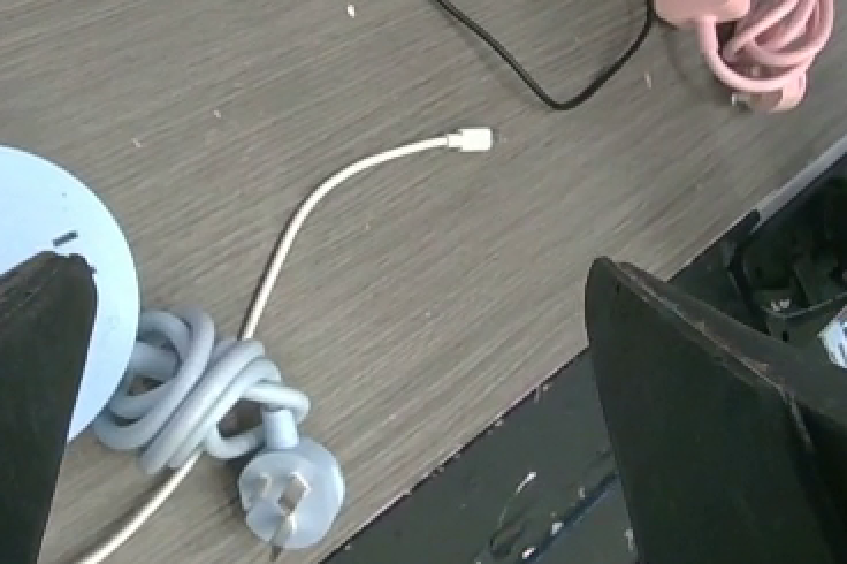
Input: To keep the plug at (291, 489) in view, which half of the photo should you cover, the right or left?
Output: Right
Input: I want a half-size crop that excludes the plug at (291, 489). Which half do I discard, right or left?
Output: Left
